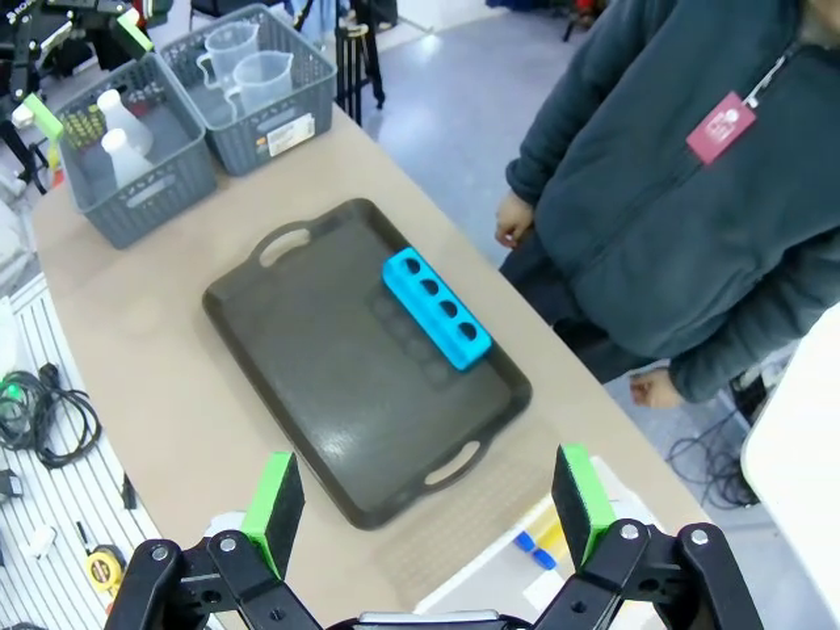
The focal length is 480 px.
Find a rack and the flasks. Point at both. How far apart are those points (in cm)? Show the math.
Rack: at (435, 306), depth ≈ 59.5 cm
Flasks: at (118, 137), depth ≈ 56.3 cm
Gap across the image ≈ 52.5 cm
Depth gap = 59.5 − 56.3 = 3.2 cm
Distance = √(gap across the image² + depth gap²) = √(52.5² + 3.2²) = 52.6 cm
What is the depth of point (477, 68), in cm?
220.4
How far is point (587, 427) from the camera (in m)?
0.615
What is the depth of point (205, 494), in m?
0.537
